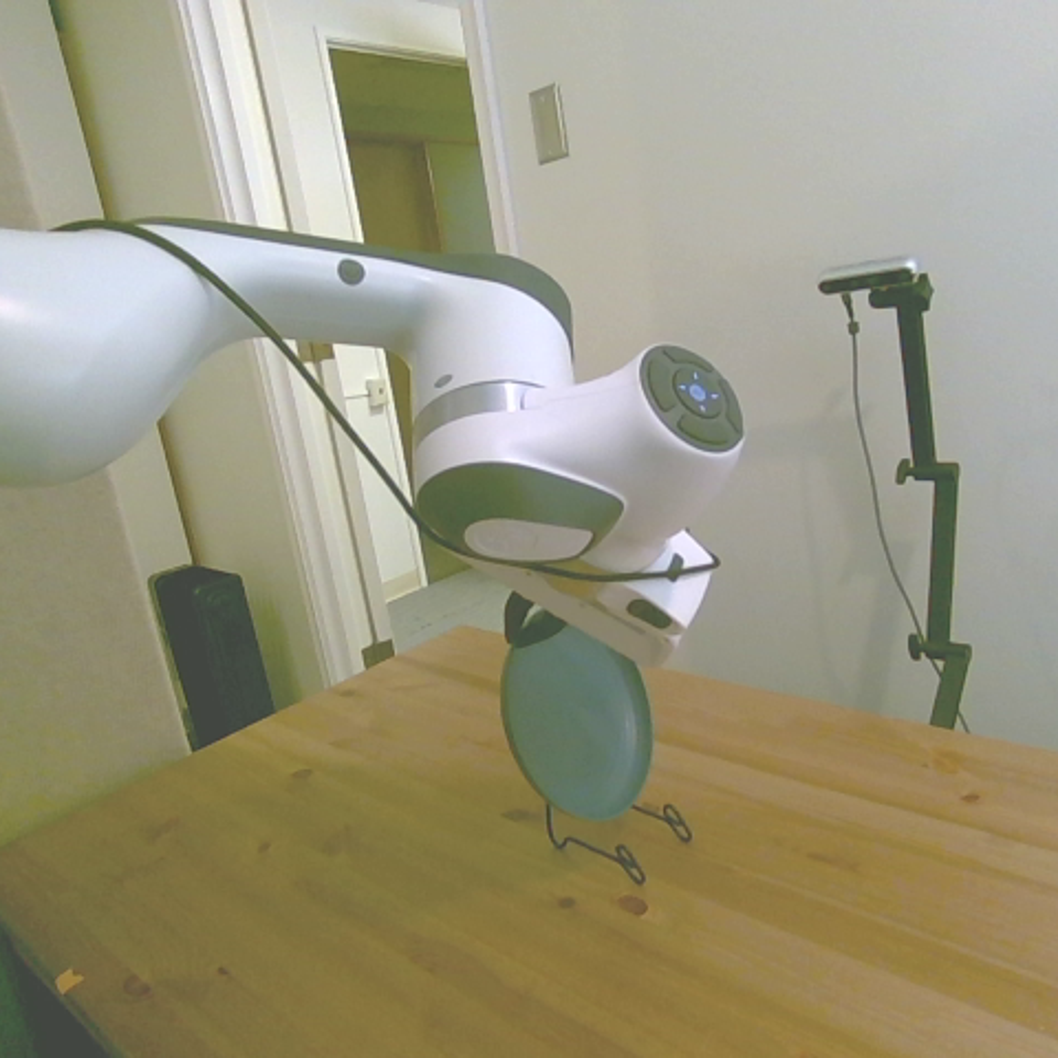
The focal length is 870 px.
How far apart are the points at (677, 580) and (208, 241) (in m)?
0.340
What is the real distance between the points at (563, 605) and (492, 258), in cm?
25.6
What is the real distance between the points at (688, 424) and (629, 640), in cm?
23.6
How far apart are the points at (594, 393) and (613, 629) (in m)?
0.234
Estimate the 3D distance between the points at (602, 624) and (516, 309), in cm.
25.0
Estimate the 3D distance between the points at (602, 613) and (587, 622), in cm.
2.2
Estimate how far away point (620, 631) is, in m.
0.634
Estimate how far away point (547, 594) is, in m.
0.636
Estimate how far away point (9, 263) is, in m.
0.350
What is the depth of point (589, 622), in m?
0.642
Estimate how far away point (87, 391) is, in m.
0.358
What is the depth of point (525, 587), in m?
0.642
